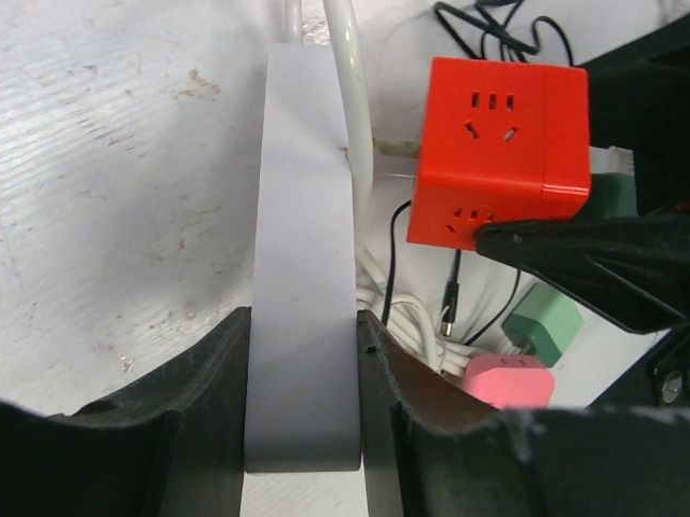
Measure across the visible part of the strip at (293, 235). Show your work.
Real size ≈ 3.0 cm
Opposite edges: (256, 234), (355, 238)
Apparent size = √((355 − 256)² + (238 − 234)²) = 99 px
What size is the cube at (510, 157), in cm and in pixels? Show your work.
Real size ≈ 5.9 cm
Opposite edges: (419, 148), (589, 165)
Apparent size = √((589 − 419)² + (165 − 148)²) = 171 px
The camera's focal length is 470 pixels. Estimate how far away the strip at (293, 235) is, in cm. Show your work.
Distance = focal length × real size / apparent size = 470 × 3.0 / 99 = 14.2 cm
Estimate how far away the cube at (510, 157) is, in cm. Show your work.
Distance = focal length × real size / apparent size = 470 × 5.9 / 171 = 16.2 cm
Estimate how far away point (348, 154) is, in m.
0.152
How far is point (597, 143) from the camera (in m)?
0.220
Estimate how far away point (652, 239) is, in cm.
15.5
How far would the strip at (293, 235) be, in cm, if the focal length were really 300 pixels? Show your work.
Distance = focal length × real size / apparent size = 300 × 3.0 / 99 = 9.1 cm
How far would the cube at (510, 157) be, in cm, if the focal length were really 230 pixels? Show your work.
Distance = focal length × real size / apparent size = 230 × 5.9 / 171 = 7.9 cm
